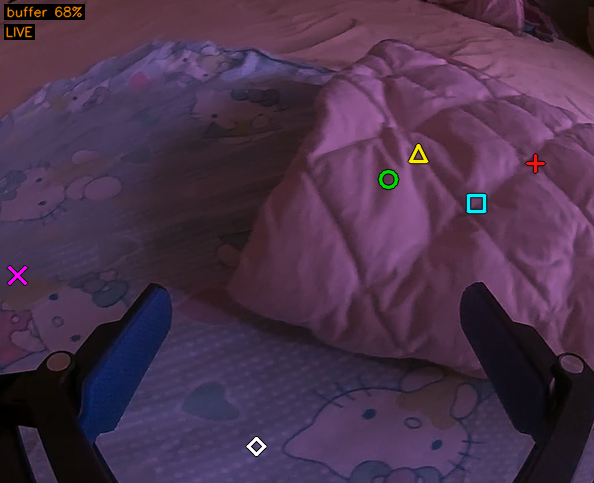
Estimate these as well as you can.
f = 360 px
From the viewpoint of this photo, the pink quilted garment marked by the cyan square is 178 millimeters away.
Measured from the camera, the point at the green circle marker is 177 millimeters away.
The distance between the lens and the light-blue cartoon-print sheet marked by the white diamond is 163 millimeters.
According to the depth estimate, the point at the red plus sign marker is 191 millimeters from the camera.
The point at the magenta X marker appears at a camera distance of 198 millimeters.
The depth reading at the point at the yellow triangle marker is 193 millimeters.
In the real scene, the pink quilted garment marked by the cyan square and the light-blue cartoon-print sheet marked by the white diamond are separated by 175 millimeters, point to point.
